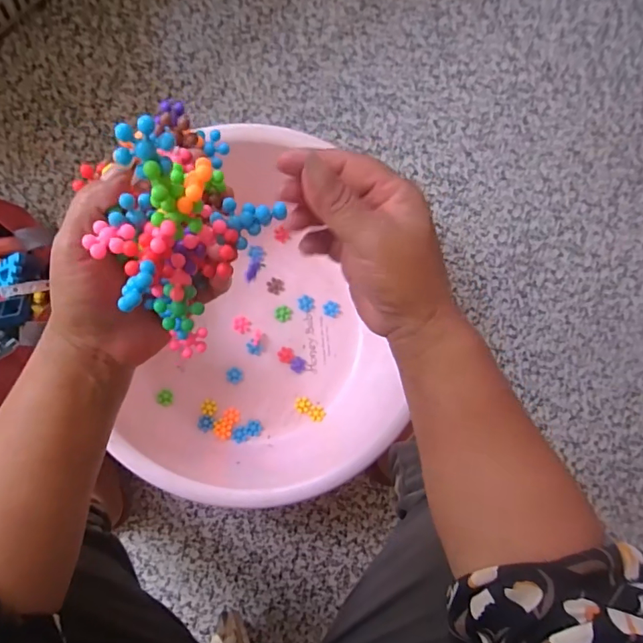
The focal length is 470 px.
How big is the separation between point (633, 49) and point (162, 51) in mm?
875

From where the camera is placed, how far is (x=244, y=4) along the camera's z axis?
2.853ft

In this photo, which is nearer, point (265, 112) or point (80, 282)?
point (80, 282)

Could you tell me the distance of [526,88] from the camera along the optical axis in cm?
94.6

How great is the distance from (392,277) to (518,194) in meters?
0.739

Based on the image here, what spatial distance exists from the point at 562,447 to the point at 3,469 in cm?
85.5

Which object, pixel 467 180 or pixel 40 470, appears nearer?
pixel 40 470

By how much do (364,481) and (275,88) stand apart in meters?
0.684

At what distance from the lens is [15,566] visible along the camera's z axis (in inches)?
8.97

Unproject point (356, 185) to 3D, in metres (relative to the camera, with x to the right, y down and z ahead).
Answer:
(0.018, -0.075, 0.284)

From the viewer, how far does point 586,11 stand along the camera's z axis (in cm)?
100.0

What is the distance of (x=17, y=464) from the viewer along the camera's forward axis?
9.59 inches

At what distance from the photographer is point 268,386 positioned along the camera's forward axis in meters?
0.754

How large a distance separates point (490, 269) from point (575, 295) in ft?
0.561

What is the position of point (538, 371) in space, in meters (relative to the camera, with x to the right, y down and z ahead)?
(0.376, 0.097, 0.853)

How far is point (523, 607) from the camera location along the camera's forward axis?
0.256m

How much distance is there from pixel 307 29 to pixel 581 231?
604 millimetres

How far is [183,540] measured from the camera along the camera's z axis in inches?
27.47

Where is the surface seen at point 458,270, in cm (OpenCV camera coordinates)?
(23.1, -8.0, 84.8)

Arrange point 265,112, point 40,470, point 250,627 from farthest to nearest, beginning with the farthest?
1. point 265,112
2. point 250,627
3. point 40,470

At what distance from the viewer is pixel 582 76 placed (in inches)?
38.44

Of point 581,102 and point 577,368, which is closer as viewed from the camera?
point 577,368

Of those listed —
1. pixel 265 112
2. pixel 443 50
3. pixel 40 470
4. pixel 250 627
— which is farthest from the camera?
pixel 443 50
